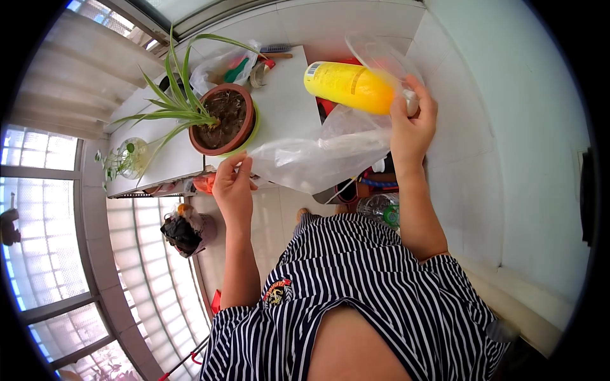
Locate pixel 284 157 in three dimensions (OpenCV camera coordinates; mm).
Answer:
(-20, -62, 303)

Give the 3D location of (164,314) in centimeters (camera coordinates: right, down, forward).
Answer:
(-99.1, 88.1, 101.0)

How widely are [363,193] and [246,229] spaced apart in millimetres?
508

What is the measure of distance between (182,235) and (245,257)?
42.94 inches

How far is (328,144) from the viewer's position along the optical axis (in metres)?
0.285

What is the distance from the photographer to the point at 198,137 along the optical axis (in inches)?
18.54

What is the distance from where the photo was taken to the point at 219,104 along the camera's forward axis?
468mm

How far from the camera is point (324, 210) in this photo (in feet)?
4.258

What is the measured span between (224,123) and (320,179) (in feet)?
0.983

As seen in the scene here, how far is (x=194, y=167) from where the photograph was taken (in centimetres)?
58.9

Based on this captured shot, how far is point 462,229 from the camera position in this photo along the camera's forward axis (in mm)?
437

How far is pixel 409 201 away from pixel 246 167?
0.282m

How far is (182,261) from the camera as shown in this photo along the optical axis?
1342 millimetres

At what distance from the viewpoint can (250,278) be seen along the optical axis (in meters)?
0.335

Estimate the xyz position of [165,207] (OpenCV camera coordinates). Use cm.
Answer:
(-98.6, 8.3, 122.4)

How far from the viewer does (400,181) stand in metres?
0.273
